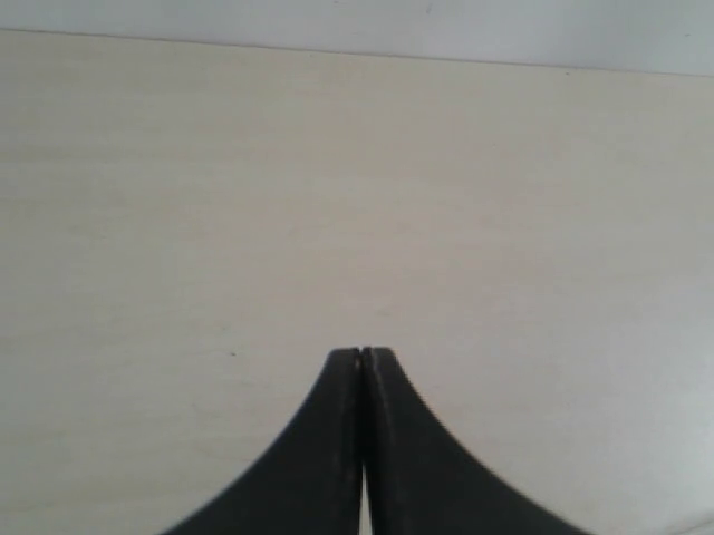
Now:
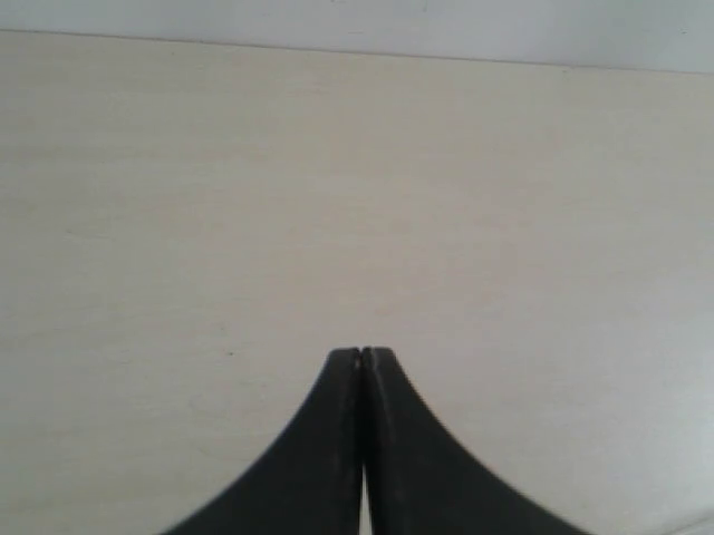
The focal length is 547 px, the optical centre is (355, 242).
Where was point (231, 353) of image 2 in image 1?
[231, 354]
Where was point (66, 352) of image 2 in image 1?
[66, 352]
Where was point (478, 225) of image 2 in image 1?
[479, 226]
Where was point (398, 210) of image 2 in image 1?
[399, 211]
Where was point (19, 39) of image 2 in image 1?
[21, 41]
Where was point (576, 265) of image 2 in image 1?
[578, 267]
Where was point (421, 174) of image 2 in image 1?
[422, 175]
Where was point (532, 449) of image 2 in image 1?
[534, 451]
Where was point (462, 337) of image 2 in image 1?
[463, 338]
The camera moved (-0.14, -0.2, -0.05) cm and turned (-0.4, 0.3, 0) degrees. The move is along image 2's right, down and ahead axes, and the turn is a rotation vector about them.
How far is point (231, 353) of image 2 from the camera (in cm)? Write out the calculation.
Match in image 1: (231, 354)
Lens distortion: small
Without the rotation = (231, 354) rotated by (0.4, -0.3, 0) degrees = (228, 350)
Parallax in x = 228 − 231 = -3 px, too small to triangulate
Depth by eye ≈ 28.3 cm
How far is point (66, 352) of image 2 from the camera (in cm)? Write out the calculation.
Match in image 1: (66, 352)
Lens distortion: small
Without the rotation = (66, 352) rotated by (0.4, -0.3, 0) degrees = (63, 348)
Parallax in y = 348 − 352 = -4 px, too small to triangulate
Depth by eye ≈ 26.2 cm
